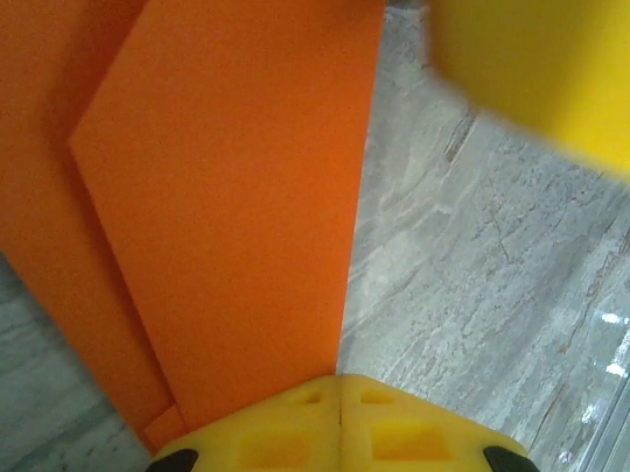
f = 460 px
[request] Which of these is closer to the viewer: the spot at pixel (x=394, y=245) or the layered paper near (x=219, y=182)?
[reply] Of the spot at pixel (x=394, y=245) and the layered paper near (x=219, y=182), the one in front from the camera's view is the layered paper near (x=219, y=182).
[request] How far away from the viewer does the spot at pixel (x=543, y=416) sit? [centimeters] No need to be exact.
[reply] In this image, the depth of the spot at pixel (x=543, y=416) is roughly 17cm.
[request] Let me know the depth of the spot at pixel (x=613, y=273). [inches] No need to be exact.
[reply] From the lens, the spot at pixel (x=613, y=273) is about 8in away.
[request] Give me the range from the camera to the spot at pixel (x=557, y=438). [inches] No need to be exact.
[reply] From the viewpoint of this photo, the spot at pixel (x=557, y=438) is 7in away.
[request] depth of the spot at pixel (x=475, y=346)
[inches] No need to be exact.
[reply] Relative to the camera, the spot at pixel (x=475, y=346) sits at a depth of 5in.
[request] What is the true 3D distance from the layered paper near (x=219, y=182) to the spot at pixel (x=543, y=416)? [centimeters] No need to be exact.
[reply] The layered paper near (x=219, y=182) and the spot at pixel (x=543, y=416) sit about 17cm from each other.
